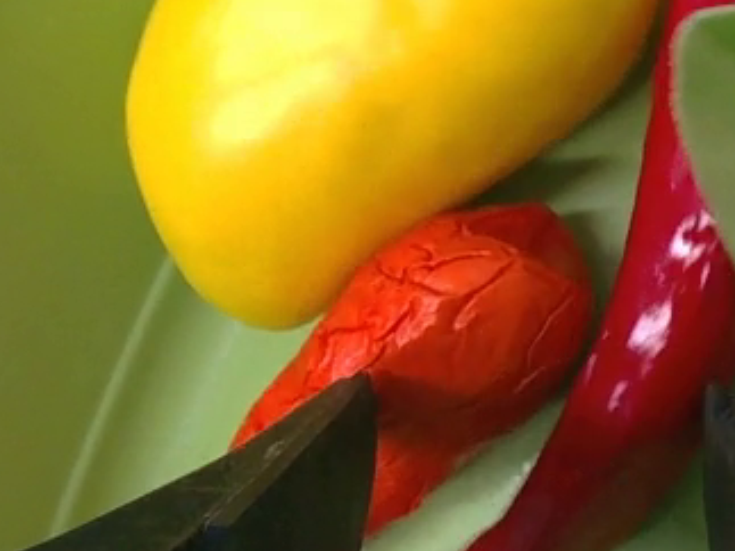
Query: Point <340, 183> — depth?
Result: 15.1 cm
Query: Need to know if point <426, 87> is further from the camera than point <731, 247>. Reply YES or NO.
Result: YES
Query: Depth to point <522, 124>, please.
Result: 15.1 cm
Query: Can you measure point <731, 247> to point <171, 92>?
Result: 8.9 cm
